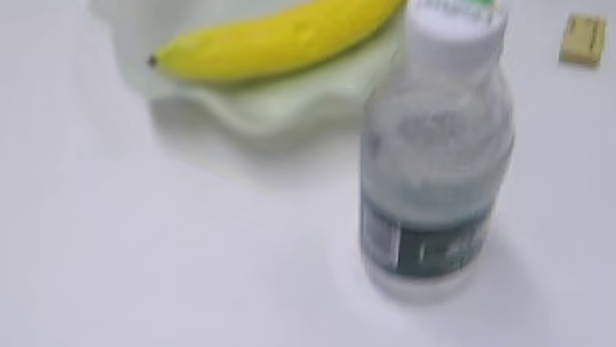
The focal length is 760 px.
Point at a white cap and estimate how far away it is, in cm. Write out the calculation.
Pixel: (455, 17)
Endpoints: (406, 23), (506, 23)
Span in the image = 506 − 406 = 100 px
Actual span ≈ 3.0 cm
Depth = focal length × actual span ÷ span in the image = 760 × 3.0 ÷ 100 = 22.8 cm
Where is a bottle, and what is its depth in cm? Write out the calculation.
Pixel: (437, 125)
Endpoints: (363, 138), (512, 138)
Span in the image = 512 − 363 = 149 px
Actual span ≈ 5.5 cm
Depth = focal length × actual span ÷ span in the image = 760 × 5.5 ÷ 149 = 28.1 cm
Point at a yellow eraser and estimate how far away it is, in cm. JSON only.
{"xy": [582, 44], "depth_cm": 43.8}
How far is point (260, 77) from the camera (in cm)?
44.6
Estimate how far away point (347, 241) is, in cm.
39.4
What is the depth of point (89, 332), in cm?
38.0
